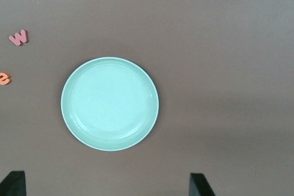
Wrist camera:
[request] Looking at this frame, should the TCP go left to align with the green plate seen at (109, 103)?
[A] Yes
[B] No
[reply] A
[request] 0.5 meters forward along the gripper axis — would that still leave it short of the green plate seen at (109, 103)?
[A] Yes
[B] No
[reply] B
